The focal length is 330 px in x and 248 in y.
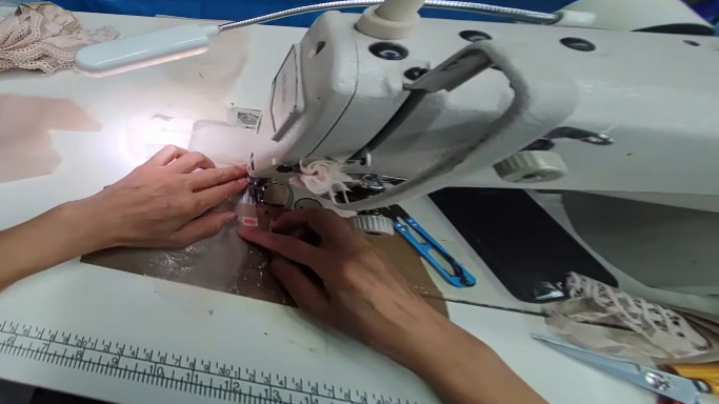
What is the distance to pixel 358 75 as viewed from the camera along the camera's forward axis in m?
0.13

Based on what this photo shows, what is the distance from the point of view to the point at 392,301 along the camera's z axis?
0.920 ft

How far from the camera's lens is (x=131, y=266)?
0.25 m

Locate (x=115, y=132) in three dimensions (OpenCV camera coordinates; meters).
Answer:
(-0.217, -0.078, 0.274)

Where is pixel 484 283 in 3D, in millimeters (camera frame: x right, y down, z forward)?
(80, 77, 382)

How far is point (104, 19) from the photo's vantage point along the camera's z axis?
304 mm

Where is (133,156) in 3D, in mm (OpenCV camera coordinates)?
(-192, -45, 276)

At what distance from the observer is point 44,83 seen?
0.25 m

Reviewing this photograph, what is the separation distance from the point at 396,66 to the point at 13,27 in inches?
14.48

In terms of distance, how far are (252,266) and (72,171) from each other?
0.644ft

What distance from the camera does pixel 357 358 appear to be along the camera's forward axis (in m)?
0.31

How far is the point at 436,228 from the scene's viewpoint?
385 mm

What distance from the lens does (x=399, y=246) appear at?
0.36m

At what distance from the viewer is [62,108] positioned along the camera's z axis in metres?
0.25

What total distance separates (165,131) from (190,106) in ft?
0.17
